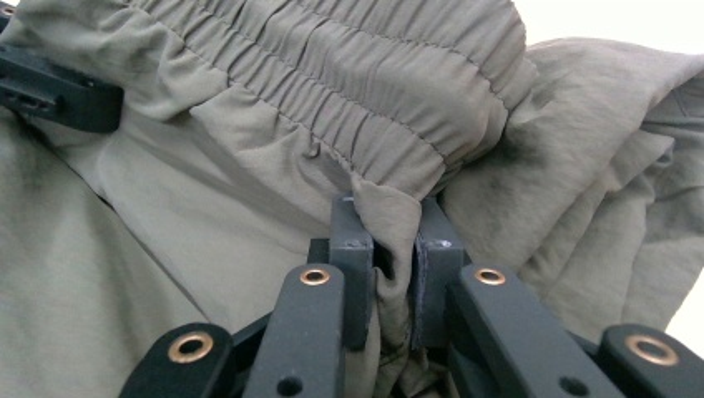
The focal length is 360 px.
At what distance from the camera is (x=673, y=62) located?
102 mm

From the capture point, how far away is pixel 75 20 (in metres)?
0.133

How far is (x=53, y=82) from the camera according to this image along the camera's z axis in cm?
11.8

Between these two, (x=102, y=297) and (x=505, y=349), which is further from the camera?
(x=102, y=297)

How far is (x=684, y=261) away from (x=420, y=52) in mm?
91

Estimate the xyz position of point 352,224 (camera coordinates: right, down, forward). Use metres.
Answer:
(0.000, 0.006, 0.085)

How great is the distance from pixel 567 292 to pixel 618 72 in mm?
61

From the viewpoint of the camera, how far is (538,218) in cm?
8.9

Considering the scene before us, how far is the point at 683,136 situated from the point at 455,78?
0.295 feet

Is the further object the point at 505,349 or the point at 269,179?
the point at 269,179

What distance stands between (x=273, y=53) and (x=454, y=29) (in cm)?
5.4

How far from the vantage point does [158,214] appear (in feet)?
0.430

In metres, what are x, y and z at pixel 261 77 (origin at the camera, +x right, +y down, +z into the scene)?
(-0.028, -0.038, 0.111)

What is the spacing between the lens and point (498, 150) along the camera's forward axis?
0.322 ft

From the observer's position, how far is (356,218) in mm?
88

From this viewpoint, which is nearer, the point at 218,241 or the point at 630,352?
the point at 630,352

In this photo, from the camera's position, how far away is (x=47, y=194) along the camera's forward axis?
15.2cm
